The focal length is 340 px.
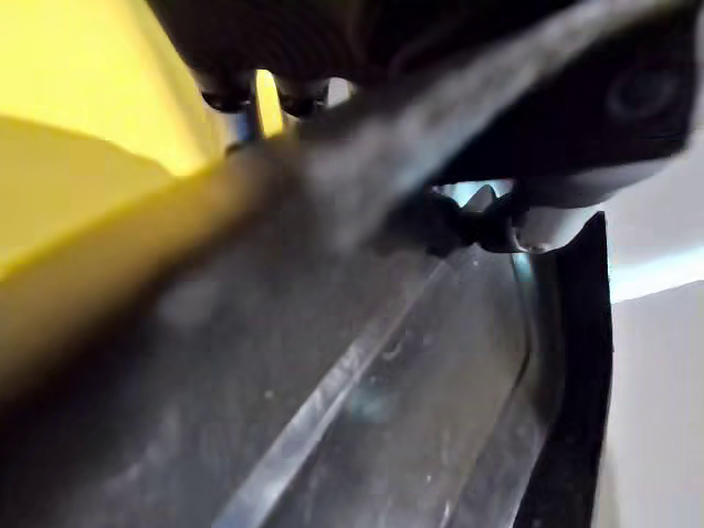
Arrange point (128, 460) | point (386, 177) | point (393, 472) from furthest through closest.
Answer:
point (393, 472) > point (386, 177) > point (128, 460)

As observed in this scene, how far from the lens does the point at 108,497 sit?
4.2 centimetres

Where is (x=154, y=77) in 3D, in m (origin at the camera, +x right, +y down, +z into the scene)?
(-0.064, -0.060, 0.119)

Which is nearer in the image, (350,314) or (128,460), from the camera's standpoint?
(128,460)

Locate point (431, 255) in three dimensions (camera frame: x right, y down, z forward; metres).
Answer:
(0.024, -0.002, 0.105)

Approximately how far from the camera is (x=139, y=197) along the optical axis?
0.348ft

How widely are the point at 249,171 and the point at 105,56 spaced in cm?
7.5

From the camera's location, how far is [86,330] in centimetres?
4.9

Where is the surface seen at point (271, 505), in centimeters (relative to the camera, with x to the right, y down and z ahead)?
(-1.4, 4.2, 5.8)

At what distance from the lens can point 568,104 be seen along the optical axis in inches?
1.92

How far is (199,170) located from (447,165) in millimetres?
83

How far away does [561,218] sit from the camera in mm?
68

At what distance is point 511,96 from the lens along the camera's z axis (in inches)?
2.06

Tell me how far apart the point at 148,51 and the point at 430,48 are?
0.108 metres

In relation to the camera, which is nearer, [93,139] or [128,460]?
[128,460]

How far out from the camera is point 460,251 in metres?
0.113

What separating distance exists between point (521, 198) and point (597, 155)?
22 mm

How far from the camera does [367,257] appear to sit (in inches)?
3.05

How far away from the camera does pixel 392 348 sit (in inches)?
3.53

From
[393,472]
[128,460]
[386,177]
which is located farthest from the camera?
[393,472]

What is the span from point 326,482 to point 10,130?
0.112 m

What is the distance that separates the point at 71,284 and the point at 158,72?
0.095 meters
